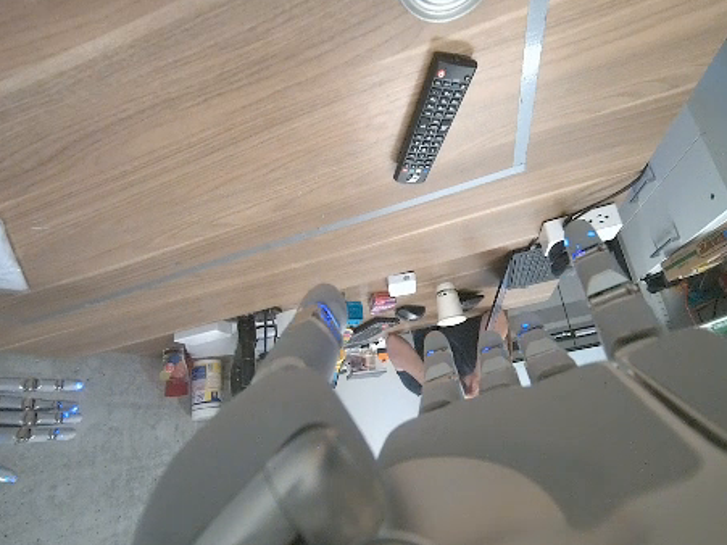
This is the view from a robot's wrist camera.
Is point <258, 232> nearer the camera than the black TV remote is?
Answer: no
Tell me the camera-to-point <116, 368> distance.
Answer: roughly 1241 mm
